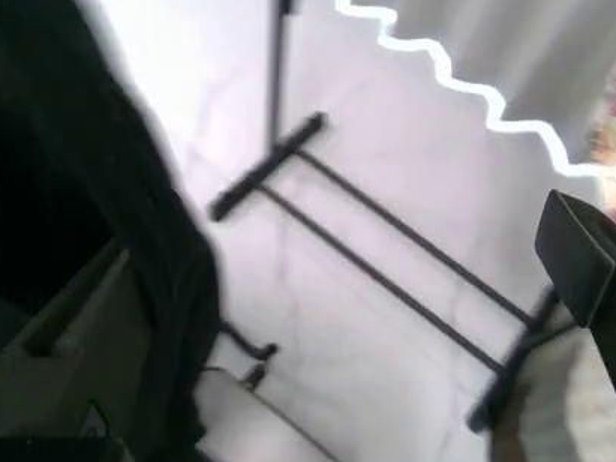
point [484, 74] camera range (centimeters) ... 129.2
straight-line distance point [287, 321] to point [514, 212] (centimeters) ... 64.1
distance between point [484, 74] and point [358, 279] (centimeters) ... 68.9
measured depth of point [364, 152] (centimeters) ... 123.3
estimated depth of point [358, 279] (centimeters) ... 108.2
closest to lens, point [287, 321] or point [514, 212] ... point [287, 321]
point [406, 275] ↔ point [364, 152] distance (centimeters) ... 34.1
